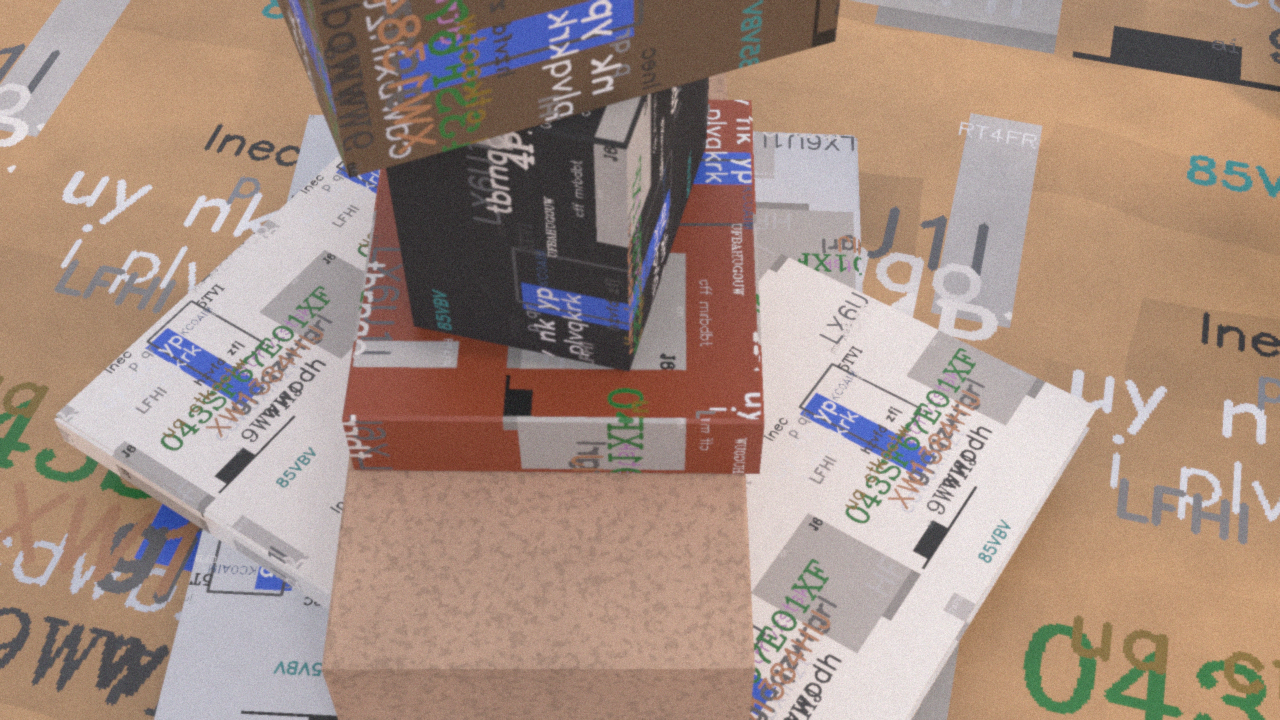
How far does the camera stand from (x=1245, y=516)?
436mm

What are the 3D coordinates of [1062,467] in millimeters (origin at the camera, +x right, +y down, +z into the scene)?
(110, 28, 426)

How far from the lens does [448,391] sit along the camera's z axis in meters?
0.34

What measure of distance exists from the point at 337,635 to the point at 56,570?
132 mm

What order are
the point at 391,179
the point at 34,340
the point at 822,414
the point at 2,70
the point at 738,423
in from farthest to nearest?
the point at 2,70, the point at 34,340, the point at 822,414, the point at 738,423, the point at 391,179

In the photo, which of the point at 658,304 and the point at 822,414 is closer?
the point at 658,304

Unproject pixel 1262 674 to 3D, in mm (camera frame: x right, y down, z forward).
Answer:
(155, 78, 407)

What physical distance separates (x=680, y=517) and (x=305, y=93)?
252 millimetres

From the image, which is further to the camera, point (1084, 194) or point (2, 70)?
point (2, 70)

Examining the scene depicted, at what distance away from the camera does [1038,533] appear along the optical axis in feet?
1.42

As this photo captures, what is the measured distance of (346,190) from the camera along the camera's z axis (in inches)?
18.67

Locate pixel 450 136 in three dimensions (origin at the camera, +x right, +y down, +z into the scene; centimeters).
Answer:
(-3.3, -3.9, 28.9)

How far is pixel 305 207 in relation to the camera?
470mm

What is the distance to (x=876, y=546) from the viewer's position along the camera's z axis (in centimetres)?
40.1

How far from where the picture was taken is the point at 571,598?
1.102 ft

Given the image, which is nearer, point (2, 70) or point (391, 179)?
point (391, 179)

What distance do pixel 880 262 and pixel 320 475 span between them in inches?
7.10

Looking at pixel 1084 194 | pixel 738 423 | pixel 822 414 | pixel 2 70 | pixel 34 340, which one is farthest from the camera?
pixel 2 70

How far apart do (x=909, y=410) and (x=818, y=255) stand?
6.6cm

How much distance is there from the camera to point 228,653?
0.40 m

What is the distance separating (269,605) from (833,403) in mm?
152

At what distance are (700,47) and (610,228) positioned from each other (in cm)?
3.9

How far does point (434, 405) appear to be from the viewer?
34.1 cm
